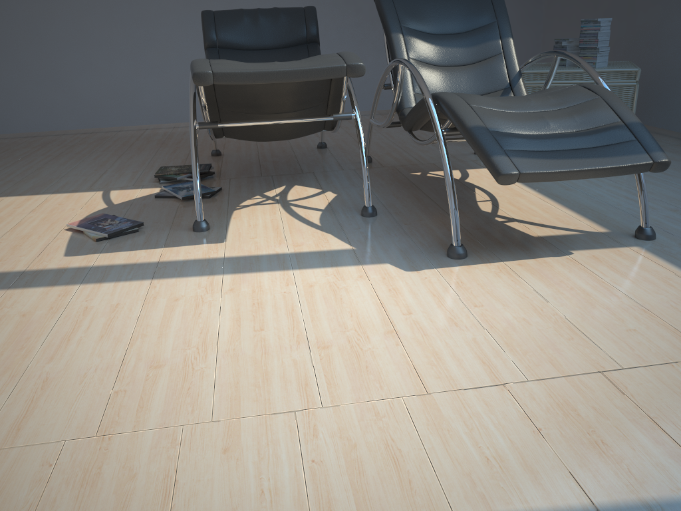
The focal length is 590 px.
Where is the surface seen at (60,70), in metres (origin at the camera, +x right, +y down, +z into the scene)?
(-2.50, -1.65, 5.26)

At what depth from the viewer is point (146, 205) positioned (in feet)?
9.95

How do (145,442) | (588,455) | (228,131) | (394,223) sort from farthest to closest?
(228,131) > (394,223) > (145,442) > (588,455)

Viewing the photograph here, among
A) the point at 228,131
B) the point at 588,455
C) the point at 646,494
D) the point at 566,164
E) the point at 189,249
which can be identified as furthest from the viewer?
the point at 228,131

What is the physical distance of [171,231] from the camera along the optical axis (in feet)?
8.57

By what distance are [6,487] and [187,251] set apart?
1307mm

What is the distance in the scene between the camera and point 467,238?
2.37 metres

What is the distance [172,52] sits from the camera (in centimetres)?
535

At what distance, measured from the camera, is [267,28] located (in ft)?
12.2

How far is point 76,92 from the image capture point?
534 centimetres

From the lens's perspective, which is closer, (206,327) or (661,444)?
(661,444)

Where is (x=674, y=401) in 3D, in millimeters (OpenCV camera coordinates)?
(747, 326, 1318)

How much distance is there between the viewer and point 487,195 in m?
2.95

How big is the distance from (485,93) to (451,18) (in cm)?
48

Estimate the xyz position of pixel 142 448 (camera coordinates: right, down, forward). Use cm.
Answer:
(-42, 41, 124)

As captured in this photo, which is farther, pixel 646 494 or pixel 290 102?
pixel 290 102

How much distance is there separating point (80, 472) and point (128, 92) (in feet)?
15.9

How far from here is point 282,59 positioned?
143 inches

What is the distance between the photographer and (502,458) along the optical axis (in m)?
1.17

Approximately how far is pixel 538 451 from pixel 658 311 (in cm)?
79

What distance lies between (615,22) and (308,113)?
3061 millimetres

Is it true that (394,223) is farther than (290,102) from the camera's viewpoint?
No

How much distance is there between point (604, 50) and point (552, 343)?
2.87 m
